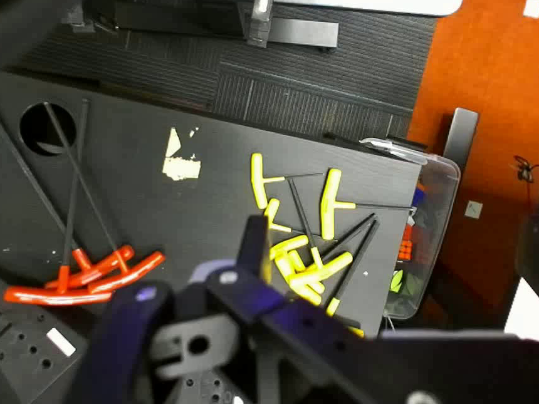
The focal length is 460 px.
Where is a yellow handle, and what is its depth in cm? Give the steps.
Position in the image: (318, 274)
Edges: (290, 285), (352, 258)
Size in the image = √((352 - 290)² + (285 - 258)²) = 68 px
Actual size ≈ 10.2 cm
Distance = focal length × actual size / size in the image = 460 × 10.2 / 68 = 69.0 cm
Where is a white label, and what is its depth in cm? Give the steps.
Position in the image: (67, 348)
Edges: (49, 330), (72, 353)
Size in the image = √((72 - 49)² + (353 - 330)²) = 33 px
Actual size ≈ 4.4 cm
Distance = focal length × actual size / size in the image = 460 × 4.4 / 33 = 61.3 cm
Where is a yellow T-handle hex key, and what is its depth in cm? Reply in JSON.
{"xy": [329, 204], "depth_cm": 67.5}
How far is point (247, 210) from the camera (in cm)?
67.6
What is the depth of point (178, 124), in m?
0.645
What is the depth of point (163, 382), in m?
0.109
